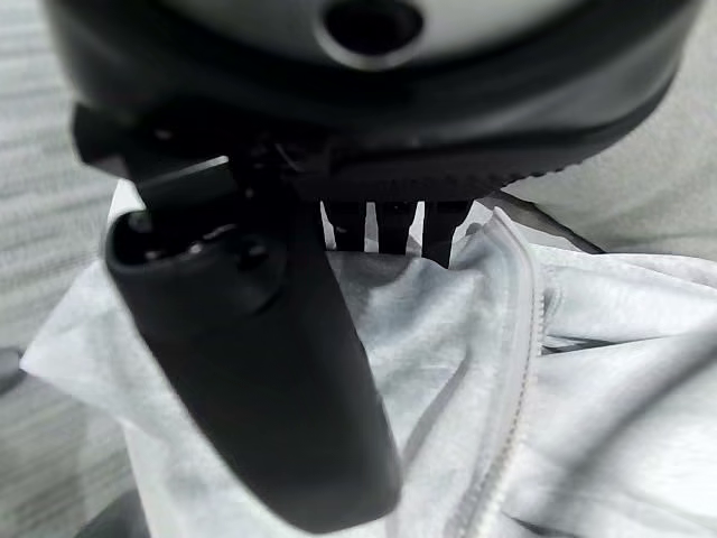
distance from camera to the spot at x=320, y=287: 6.0 cm
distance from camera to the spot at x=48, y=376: 10.8 cm
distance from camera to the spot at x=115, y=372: 10.9 cm
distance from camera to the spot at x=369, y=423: 7.3 cm
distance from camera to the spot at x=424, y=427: 9.6 cm
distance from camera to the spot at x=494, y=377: 10.0 cm
